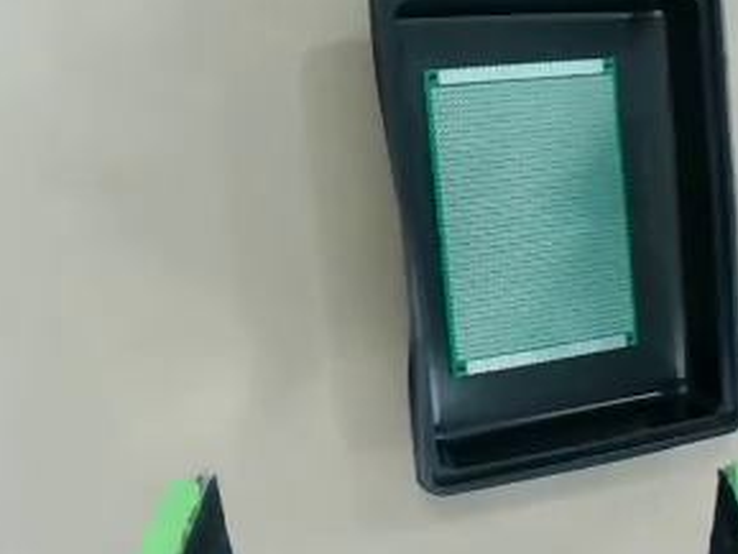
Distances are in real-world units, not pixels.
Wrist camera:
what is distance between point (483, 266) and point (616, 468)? approx. 10.8 cm
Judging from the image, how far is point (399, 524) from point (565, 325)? approx. 10.5 cm
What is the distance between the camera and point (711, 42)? approx. 33.2 cm
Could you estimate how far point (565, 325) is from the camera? approx. 36.5 cm
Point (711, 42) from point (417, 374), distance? approx. 17.0 cm
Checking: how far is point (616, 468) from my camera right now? approx. 37.9 cm
